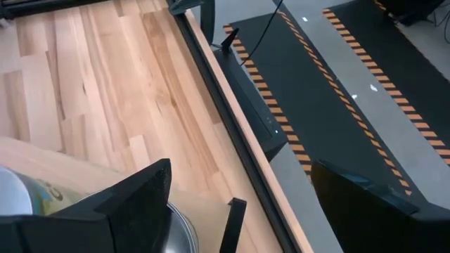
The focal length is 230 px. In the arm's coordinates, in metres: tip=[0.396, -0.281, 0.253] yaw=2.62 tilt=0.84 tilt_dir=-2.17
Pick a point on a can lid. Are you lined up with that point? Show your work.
Can lid: at (16, 204)
Going straight down, the gripper lands at: (223, 204)
Error right in the picture ≈ -0.102 m
Error up in the picture ≈ -0.019 m
Picture right, in the arm's axes = (cos(yaw), sin(yaw)) = (cos(2.62), sin(2.62)) = (-0.867, 0.498)
Picture up, in the arm's axes = (-sin(yaw), cos(yaw)) = (-0.498, -0.867)
Move = error right · picture right + error up · picture up = -0.102 · (-0.867, 0.498) + (-0.019) · (-0.498, -0.867) = (0.098, -0.034) m
Target = tip + move = (0.396, -0.281) + (0.098, -0.034) = (0.494, -0.315) m
Length of the move = √(0.098² + (-0.034)²) = 0.104 m
Lined up (within 0.02 m)? 0.104 ≥ 0.02, so no
